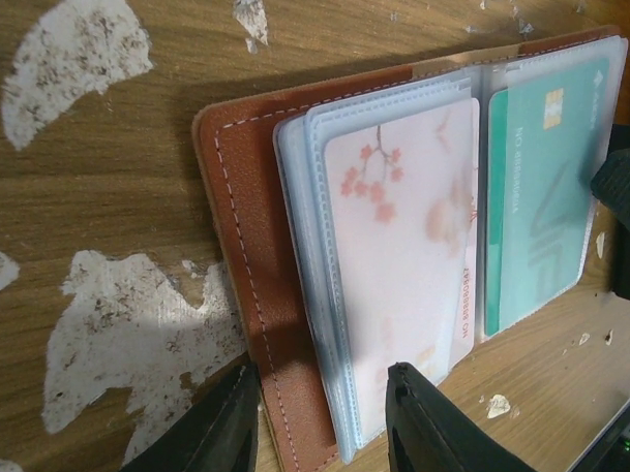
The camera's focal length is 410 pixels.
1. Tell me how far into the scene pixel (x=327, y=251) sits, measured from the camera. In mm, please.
About 87 millimetres.
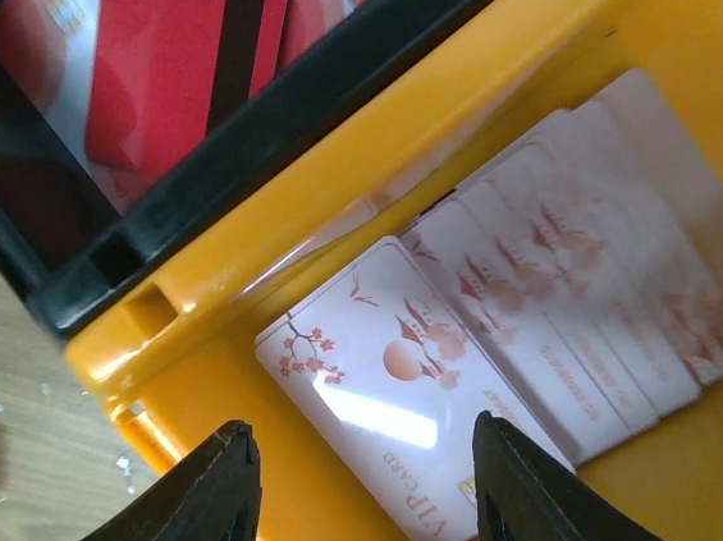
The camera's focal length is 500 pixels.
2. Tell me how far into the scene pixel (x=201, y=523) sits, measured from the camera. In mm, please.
About 67 millimetres.
